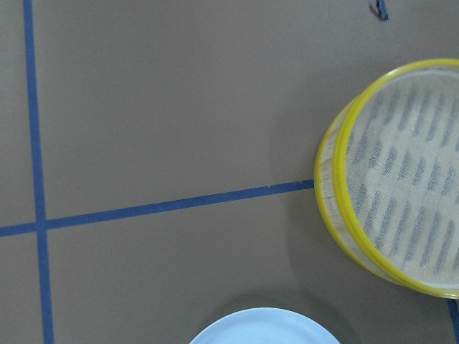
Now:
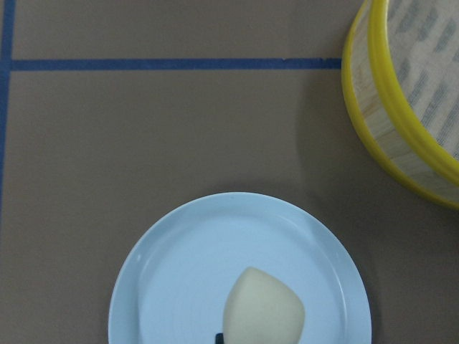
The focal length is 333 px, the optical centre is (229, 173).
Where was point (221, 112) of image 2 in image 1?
[226, 238]
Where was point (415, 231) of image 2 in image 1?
[387, 309]
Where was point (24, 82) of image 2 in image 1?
[60, 237]
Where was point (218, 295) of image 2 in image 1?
out of view
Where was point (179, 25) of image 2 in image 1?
[181, 170]
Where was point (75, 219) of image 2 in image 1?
out of view
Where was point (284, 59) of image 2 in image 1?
[269, 187]
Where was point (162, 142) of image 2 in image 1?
[183, 271]
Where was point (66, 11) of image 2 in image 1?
[85, 171]
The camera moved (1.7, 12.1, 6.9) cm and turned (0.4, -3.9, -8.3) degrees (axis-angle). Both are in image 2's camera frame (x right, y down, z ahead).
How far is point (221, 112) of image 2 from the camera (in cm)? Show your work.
Same point in image 1: (226, 238)
Lens distortion: small
Corrected for the turn = (226, 238) rotated by (-0.4, 3.9, 8.3) degrees = (239, 241)
Disparity in y = 241 - 112 = 129 px
Pixels from centre = 241 - 173 = 68 px
Depth = (focal length * move down - pixels from centre * move ahead) / disparity = (333 * 12.1 - 68 * 6.9) / 129 = (4029.3 - 469.2) / 129 = 3560.1 / 129 = 27.6 cm
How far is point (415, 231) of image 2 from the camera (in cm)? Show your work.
Same point in image 1: (387, 309)
Lens distortion: small
Corrected for the turn = (387, 309) rotated by (-0.4, 3.9, 8.3) degrees = (394, 340)
Disparity in y = 340 - 231 = 109 px
Pixels from centre = 340 - 173 = 167 px
Depth = (focal length * move down - pixels from centre * move ahead) / disparity = (333 * 12.1 - 167 * 6.9) / 109 = (4029.3 - 1152.3) / 109 = 2877 / 109 = 26.4 cm
